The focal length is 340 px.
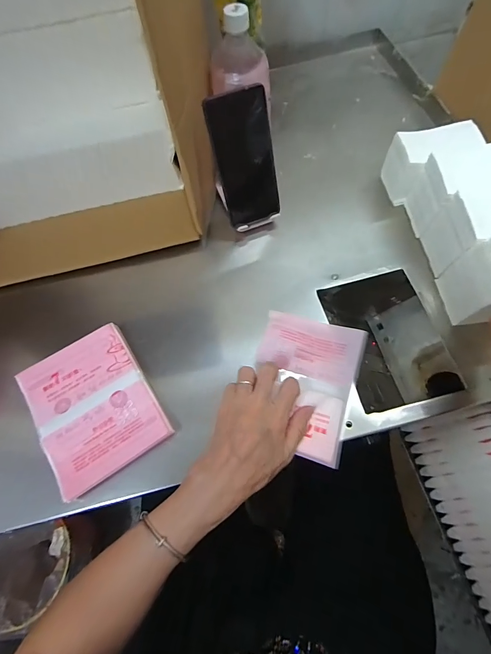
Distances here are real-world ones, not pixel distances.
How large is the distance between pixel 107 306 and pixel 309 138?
1.575 feet

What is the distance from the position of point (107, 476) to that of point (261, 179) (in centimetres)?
41.3

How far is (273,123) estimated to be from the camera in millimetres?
598

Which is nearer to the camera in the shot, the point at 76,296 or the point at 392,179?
the point at 392,179

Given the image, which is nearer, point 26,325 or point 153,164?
point 153,164

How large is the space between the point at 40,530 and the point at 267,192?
93.6 cm

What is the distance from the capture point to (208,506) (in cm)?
30.7

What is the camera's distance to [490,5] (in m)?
0.44

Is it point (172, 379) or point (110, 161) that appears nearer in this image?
point (110, 161)

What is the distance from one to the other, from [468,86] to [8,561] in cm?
126.5

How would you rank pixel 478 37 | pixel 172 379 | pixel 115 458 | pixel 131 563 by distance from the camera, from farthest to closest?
1. pixel 172 379
2. pixel 478 37
3. pixel 115 458
4. pixel 131 563

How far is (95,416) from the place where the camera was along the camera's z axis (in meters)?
0.38

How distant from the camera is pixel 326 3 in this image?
0.61 meters

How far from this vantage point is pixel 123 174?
481 millimetres

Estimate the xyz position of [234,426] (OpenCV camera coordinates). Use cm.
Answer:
(-1.1, 10.1, 34.4)

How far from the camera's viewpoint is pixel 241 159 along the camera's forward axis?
437 millimetres

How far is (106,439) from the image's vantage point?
37.2cm

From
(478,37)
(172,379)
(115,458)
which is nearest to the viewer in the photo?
(115,458)

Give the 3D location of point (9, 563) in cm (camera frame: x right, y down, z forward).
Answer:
(-53.4, 53.7, 76.4)

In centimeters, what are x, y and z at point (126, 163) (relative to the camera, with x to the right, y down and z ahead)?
(-16.7, -23.0, 47.3)

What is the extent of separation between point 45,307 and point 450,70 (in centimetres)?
74.9

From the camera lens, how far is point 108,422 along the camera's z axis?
378mm

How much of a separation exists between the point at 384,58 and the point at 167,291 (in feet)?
2.04
